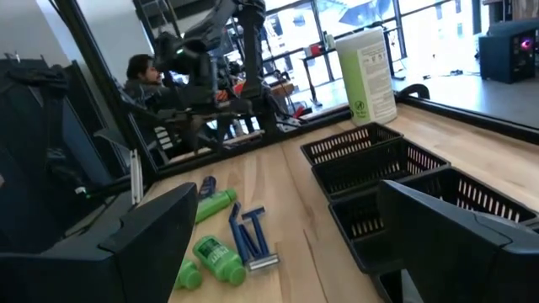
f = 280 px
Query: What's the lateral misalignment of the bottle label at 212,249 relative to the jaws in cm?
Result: left by 8.3
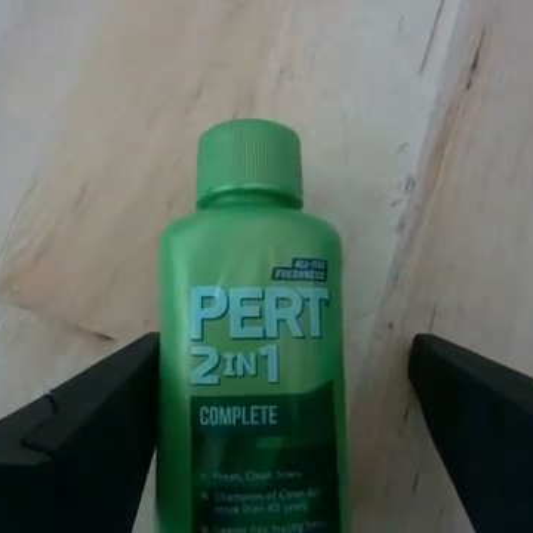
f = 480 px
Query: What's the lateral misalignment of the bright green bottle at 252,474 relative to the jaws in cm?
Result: left by 0.9
